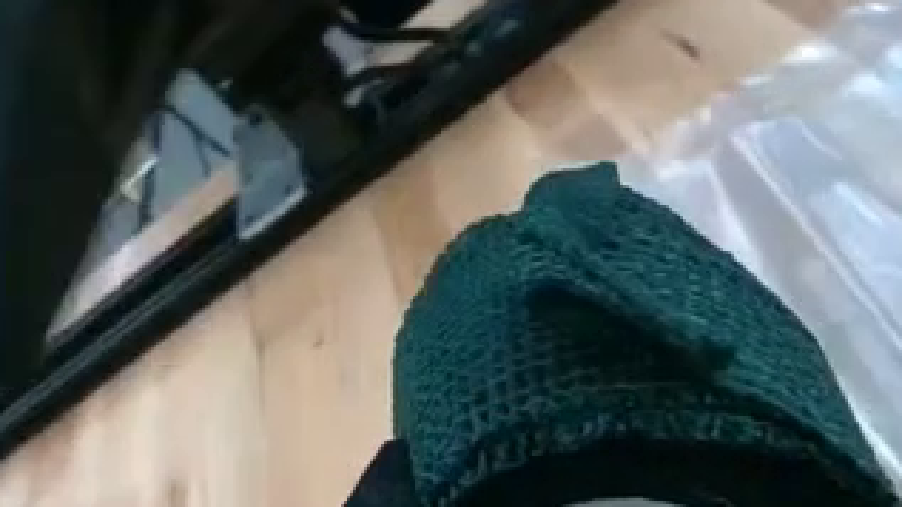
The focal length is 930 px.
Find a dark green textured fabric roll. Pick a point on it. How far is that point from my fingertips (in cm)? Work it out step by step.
Where the fingertips would meet: at (462, 477), depth ≈ 11.0 cm
Dark green textured fabric roll: at (613, 377), depth ≈ 8.9 cm
Forward = object depth − fingertip depth = 8.9 − 11.0 = -2.1 cm
Right of the fingertips ≈ 1.3 cm
Down from the fingertips ≈ -1.3 cm
Total distance = √(forward² + right² + down²) = √((-2.1)² + 1.3² + (-1.3)²) = 2.8 cm
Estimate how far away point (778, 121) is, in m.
0.371
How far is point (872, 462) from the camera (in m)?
0.091
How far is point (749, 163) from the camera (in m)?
0.366
